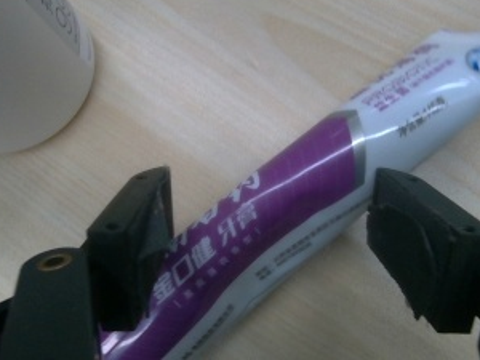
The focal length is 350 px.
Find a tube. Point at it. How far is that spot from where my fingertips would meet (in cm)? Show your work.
Where the fingertips would meet: at (266, 188), depth ≈ 11.2 cm
Tube: at (298, 202), depth ≈ 10.0 cm
Forward = object depth - fingertip depth = 10.0 - 11.2 = -1.2 cm
Right of the fingertips ≈ 0.8 cm
Down from the fingertips ≈ 0.3 cm
Distance = √(forward² + right² + down²) = √((-1.2)² + 0.8² + 0.3²) = 1.5 cm
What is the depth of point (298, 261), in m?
0.111
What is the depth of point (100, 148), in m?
0.141
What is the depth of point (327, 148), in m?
0.103
